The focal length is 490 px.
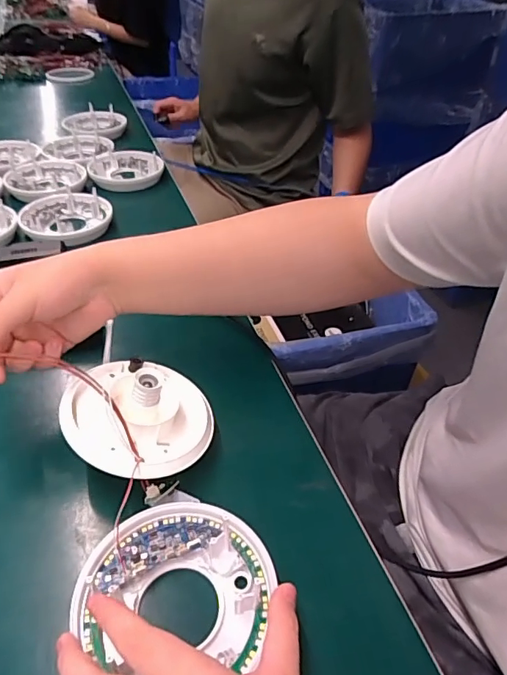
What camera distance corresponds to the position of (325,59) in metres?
0.941

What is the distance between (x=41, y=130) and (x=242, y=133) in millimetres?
432

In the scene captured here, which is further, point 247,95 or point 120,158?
point 247,95

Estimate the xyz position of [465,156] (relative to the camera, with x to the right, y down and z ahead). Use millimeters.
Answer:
(147, -126, 337)

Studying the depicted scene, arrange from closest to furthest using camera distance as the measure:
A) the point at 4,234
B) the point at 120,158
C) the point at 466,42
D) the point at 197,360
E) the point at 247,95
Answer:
the point at 197,360
the point at 4,234
the point at 120,158
the point at 247,95
the point at 466,42

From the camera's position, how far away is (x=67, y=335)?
43.5cm

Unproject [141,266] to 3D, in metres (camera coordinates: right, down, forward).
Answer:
(-0.096, -0.061, 0.416)

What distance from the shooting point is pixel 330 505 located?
395mm

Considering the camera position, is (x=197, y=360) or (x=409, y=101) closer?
(x=197, y=360)

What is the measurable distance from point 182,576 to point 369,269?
29.1 centimetres

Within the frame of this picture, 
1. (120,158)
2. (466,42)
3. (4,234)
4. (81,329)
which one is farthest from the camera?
(466,42)

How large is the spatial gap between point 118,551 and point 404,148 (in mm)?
1924

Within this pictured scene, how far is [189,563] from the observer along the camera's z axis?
0.356 metres

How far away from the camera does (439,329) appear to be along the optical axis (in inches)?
32.04

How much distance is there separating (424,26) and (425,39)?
0.122 ft

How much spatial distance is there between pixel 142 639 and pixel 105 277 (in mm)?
268

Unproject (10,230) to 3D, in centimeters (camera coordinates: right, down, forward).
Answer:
(-33.8, -15.0, 67.6)

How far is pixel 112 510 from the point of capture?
1.294ft

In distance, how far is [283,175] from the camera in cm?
110.4

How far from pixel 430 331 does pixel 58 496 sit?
634 mm

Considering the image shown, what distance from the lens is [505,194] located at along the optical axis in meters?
0.308

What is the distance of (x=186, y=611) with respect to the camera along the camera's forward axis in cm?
33.4

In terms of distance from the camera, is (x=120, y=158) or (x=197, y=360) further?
(x=120, y=158)
